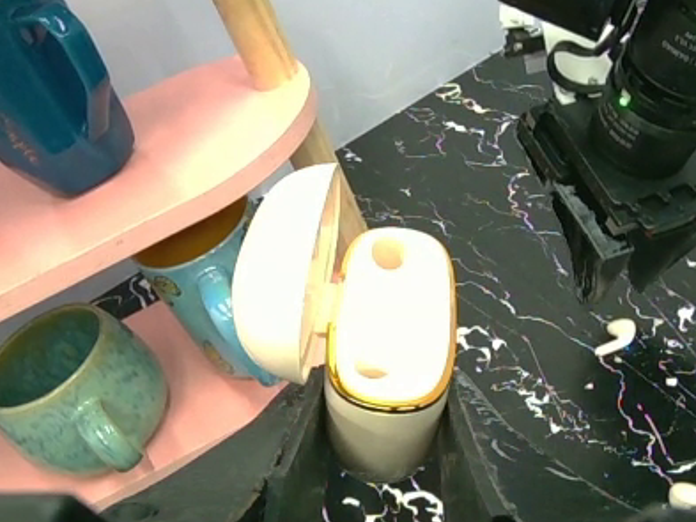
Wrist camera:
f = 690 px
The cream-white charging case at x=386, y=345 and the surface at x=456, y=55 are 0.697 metres apart.
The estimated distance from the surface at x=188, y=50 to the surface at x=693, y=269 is 0.462 metres.
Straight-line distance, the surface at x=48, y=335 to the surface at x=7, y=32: 0.232 metres.
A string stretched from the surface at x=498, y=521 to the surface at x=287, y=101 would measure 0.371 metres.
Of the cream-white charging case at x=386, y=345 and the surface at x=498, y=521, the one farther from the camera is the cream-white charging case at x=386, y=345.
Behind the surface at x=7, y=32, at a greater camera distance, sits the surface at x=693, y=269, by 0.115 metres.
